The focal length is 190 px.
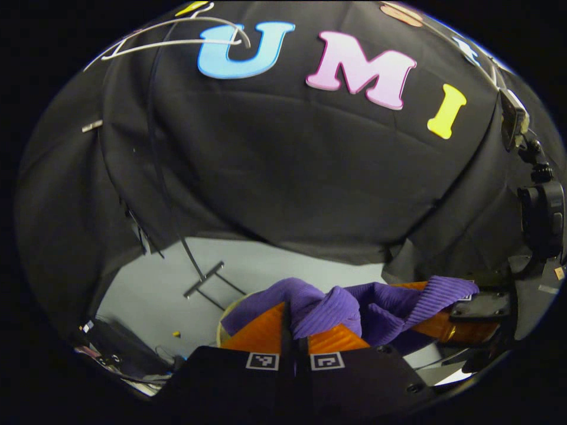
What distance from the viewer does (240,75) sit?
18.60 inches

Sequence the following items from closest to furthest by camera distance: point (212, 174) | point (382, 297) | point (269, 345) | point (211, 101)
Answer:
point (269, 345) < point (382, 297) < point (211, 101) < point (212, 174)

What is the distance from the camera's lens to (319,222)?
96.7 centimetres

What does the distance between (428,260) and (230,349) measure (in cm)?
123.8

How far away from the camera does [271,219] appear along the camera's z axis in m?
0.969

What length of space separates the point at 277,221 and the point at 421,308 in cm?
88.7

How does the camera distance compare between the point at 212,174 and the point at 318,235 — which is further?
the point at 318,235

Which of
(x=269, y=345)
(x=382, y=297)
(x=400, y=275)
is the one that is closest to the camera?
(x=269, y=345)

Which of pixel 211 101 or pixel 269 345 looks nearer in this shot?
pixel 269 345

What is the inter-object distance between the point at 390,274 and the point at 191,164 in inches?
53.77

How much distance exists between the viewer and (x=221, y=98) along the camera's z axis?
21.33 inches

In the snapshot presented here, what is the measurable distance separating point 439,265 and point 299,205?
0.911m

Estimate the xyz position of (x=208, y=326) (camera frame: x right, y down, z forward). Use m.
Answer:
(-0.350, 0.585, 0.664)

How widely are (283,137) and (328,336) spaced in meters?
0.704

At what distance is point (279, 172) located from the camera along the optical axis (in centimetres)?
77.2

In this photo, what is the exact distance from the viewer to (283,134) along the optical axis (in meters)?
0.652

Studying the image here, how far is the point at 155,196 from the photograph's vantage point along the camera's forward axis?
0.853 metres

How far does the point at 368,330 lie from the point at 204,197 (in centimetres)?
92.9

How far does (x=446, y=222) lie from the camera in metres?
0.783

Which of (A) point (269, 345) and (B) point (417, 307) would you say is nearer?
(A) point (269, 345)

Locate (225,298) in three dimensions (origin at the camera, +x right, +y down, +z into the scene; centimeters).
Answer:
(-28.2, 46.5, 79.4)

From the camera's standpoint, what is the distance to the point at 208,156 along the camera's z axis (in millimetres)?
728

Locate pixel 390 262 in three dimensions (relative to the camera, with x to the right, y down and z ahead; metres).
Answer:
(0.714, 0.384, 1.079)
